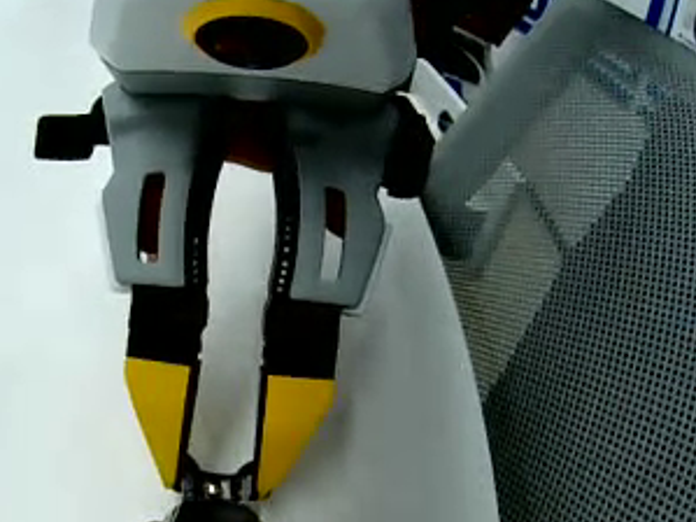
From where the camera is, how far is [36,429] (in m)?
0.158

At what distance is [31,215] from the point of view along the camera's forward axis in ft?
0.830

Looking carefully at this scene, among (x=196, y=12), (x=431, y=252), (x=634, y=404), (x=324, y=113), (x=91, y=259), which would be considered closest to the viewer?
(x=196, y=12)

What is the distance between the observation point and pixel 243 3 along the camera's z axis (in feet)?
0.272

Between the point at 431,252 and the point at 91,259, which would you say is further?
the point at 431,252

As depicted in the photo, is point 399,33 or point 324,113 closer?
point 399,33

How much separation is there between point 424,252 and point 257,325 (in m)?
0.123

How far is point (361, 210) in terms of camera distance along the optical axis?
0.490 ft

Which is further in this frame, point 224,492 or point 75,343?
point 75,343

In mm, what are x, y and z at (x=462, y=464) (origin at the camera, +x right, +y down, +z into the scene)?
(53, 83, 198)

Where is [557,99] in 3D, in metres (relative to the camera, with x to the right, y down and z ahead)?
(0.150, -0.120, 0.314)

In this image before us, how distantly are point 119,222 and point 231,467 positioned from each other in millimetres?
99

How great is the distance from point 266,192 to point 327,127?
6.70 inches

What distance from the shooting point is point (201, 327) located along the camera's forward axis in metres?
0.148

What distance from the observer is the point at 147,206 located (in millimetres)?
146

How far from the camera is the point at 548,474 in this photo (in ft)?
0.680

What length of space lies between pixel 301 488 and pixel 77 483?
0.085 m

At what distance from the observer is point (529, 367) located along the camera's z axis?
24.6cm

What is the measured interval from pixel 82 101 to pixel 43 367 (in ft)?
0.959

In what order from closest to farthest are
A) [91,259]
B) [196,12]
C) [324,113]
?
[196,12], [324,113], [91,259]

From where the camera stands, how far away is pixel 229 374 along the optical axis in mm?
202

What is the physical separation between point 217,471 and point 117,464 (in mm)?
39

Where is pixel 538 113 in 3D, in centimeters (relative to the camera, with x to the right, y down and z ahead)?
(13.8, -11.0, 32.5)
